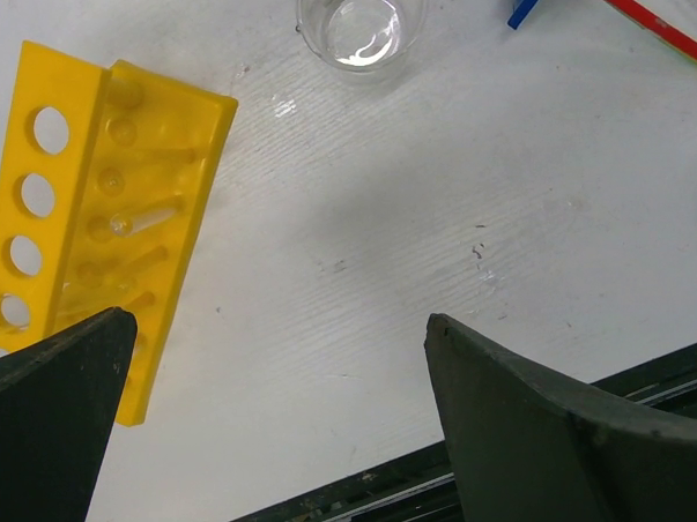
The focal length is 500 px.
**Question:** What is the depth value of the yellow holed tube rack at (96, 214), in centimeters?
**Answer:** 29.8 cm

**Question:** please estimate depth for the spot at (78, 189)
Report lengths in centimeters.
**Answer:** 22.1 cm

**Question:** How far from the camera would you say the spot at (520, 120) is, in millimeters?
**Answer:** 293 mm

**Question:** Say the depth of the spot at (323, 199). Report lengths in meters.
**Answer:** 0.308 m

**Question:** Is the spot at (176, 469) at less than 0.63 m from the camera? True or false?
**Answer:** true

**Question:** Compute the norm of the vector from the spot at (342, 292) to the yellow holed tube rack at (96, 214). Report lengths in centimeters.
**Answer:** 16.3 cm

